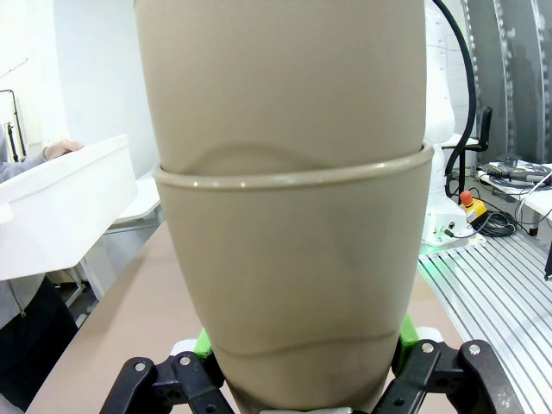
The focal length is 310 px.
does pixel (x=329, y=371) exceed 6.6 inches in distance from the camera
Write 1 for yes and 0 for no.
0
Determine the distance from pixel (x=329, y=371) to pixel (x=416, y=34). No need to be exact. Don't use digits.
four inches
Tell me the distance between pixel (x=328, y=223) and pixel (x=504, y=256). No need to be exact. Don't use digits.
thirty-four inches
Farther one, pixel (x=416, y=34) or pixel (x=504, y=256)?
pixel (x=504, y=256)
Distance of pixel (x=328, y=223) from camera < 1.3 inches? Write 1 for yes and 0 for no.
0
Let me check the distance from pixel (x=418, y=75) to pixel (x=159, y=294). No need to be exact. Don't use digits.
twenty-three inches
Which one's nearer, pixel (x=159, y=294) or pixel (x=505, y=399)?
pixel (x=505, y=399)
